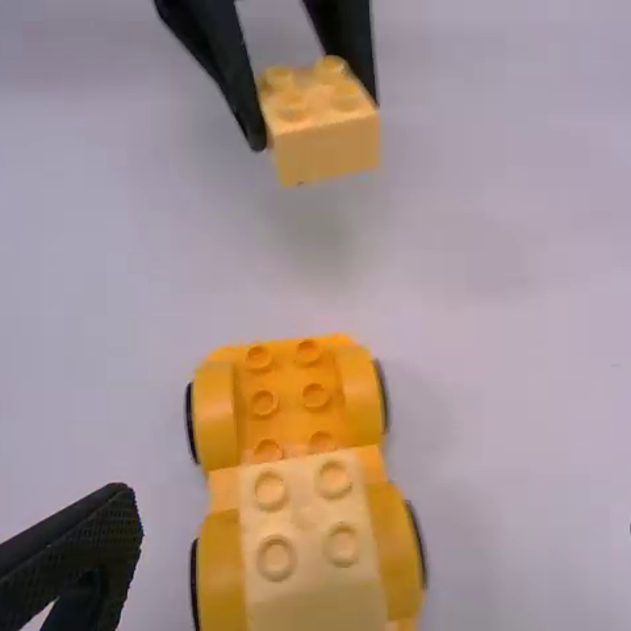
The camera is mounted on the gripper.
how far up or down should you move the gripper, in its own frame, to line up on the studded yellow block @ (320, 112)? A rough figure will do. up: 6 cm
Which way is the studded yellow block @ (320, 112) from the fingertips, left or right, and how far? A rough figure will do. left: 2 cm
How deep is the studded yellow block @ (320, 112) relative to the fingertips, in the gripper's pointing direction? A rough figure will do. approx. 9 cm
